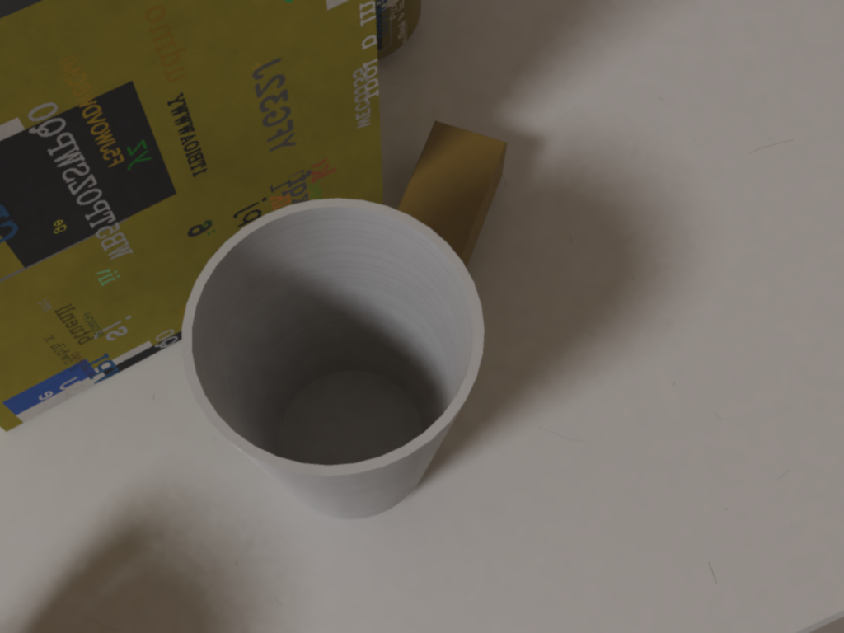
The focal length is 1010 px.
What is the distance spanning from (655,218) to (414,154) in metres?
0.110

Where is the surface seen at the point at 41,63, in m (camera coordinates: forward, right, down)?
(0.255, -0.096, -0.064)

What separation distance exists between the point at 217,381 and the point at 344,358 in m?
0.087

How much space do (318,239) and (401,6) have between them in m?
0.165

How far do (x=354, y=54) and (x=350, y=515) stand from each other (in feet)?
0.541

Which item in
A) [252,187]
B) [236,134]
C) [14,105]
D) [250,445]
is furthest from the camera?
[252,187]

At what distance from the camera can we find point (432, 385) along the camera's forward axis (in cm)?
37.0

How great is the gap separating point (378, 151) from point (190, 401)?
0.125 metres

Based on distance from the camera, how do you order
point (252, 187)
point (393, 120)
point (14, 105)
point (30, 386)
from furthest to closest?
point (393, 120) > point (30, 386) > point (252, 187) > point (14, 105)

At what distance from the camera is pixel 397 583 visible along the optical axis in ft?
1.238

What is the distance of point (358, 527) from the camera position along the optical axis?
386 millimetres

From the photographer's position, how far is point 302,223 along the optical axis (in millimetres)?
321

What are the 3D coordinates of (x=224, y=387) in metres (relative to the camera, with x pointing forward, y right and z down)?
(0.326, -0.064, 0.023)

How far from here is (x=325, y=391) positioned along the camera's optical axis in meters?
0.404

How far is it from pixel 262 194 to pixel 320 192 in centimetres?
2.8

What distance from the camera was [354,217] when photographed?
0.321m

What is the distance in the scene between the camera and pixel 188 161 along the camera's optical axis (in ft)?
1.053

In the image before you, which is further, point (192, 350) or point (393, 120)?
point (393, 120)

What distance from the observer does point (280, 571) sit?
1.242 feet

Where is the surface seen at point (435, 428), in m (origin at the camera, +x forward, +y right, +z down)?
(0.287, 0.004, 0.032)

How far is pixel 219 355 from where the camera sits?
0.324 meters

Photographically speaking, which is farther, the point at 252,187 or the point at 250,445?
the point at 252,187

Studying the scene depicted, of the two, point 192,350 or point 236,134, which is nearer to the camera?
point 192,350
